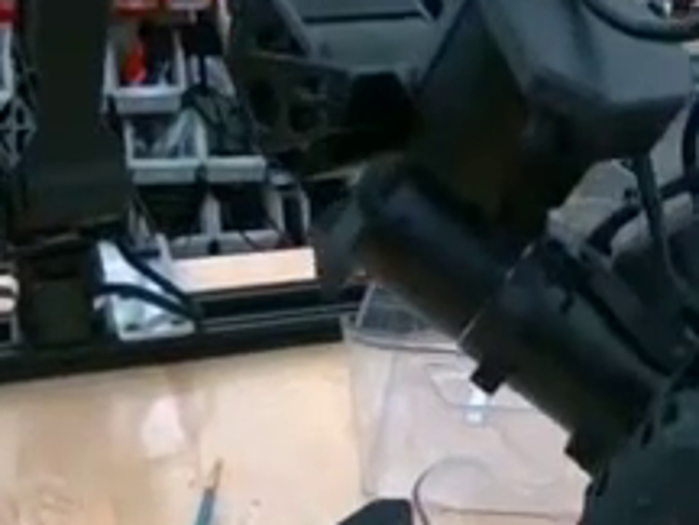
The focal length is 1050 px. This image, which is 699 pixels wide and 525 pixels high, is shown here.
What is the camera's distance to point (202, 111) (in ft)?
8.02

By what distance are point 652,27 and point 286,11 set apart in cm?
12.8

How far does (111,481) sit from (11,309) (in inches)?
8.45

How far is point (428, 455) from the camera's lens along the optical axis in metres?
0.57

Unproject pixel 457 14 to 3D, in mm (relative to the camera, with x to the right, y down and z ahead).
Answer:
(34, -73, 318)

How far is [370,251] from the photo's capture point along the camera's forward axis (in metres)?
0.35

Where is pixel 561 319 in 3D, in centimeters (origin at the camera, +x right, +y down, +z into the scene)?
(7.0, 1.8, 33.7)

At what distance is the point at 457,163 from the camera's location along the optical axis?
0.33 metres

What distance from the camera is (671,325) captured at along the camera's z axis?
0.34m

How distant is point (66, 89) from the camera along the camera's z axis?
63.0 centimetres

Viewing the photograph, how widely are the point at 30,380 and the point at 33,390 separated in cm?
1.2

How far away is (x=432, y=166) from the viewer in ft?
1.10

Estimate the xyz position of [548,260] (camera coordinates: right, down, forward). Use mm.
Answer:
(66, 0, 339)

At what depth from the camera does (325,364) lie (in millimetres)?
748

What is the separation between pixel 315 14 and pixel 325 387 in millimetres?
378

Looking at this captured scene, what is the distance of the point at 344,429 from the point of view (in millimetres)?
660

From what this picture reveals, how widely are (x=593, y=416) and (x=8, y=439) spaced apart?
43.2 cm

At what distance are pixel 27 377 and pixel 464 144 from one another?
487 millimetres
